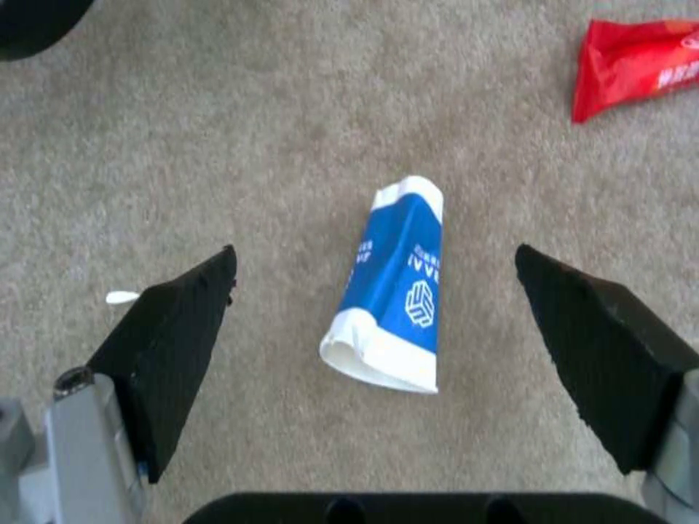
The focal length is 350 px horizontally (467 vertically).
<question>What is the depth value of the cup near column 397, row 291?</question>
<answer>I'd say 268 mm.</answer>
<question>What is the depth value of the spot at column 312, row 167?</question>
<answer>I'd say 336 mm.</answer>
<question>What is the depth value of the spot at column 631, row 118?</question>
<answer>I'd say 365 mm.</answer>
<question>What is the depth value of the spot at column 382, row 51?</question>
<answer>I'd say 373 mm.</answer>
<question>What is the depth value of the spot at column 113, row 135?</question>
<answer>I'd say 333 mm.</answer>
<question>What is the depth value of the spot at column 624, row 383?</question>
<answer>I'd say 81 mm.</answer>
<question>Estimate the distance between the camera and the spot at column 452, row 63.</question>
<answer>377 mm or so.</answer>
